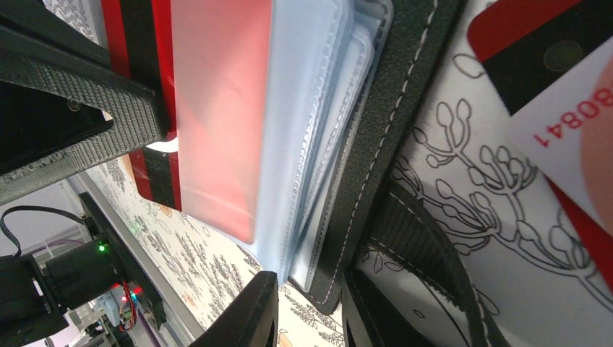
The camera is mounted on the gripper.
Camera distance of the spot at (209, 147)?
(1) 9.7 cm (2) 20.1 cm
(1)
Distance of the red credit card @ (143, 52) from the lens?
(1) 15.8 cm (2) 9.1 cm
(2)
depth check: the spot at (166, 283) vs the spot at (251, 168), which is farther
(1) the spot at (166, 283) (2) the spot at (251, 168)
(1)
what depth is the spot at (141, 306) at
(1) 69.3 cm (2) 248.3 cm (3) 131.2 cm (4) 36.6 cm
(4)
Let me know the depth of the spot at (283, 116).
(1) 4.6 cm (2) 7.2 cm
(2)
Depth of the spot at (400, 119) from the viewer?
(1) 8.8 cm (2) 6.0 cm
(2)
Give me the direct distance from the spot at (141, 306) to the red credit card @ (143, 52).
(1) 36.7 cm (2) 172.8 cm (3) 79.6 cm
(1)
is the camera less than 94 cm away from the spot at (25, 223)
(1) No (2) Yes
(2)
